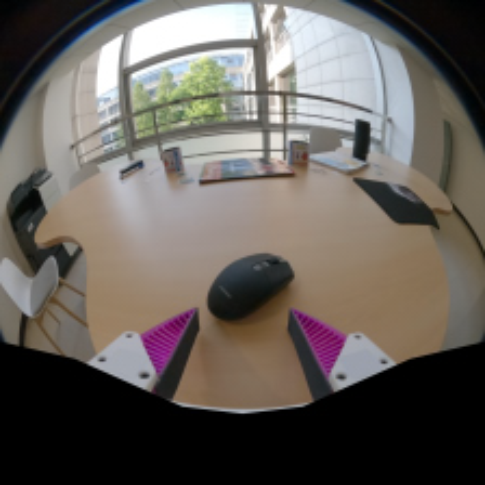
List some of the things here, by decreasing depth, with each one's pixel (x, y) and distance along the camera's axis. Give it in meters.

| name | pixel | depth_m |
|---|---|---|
| white chair | [321, 139] | 1.288 |
| black speaker | [362, 130] | 0.624 |
| small cardboard box | [172, 159] | 0.575 |
| small cardboard box | [297, 152] | 0.542 |
| black computer mouse | [247, 282] | 0.193 |

